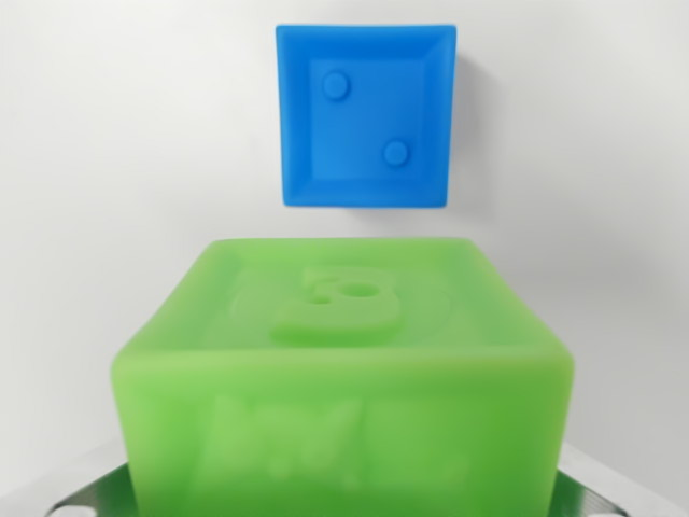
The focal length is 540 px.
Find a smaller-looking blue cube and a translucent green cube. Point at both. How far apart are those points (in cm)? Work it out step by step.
Smaller-looking blue cube: at (367, 91), depth ≈ 17.1 cm
Translucent green cube: at (314, 377), depth ≈ 7.2 cm
Offset across the image ≈ 6.9 cm
Depth offset = 17.1 - 7.2 = 9.9 cm
Total distance = √(offset across the image² + depth offset²) = √(6.9² + 9.9²) = 12.1 cm
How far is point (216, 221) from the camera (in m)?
0.229
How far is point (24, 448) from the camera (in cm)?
26.0
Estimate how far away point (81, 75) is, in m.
0.213
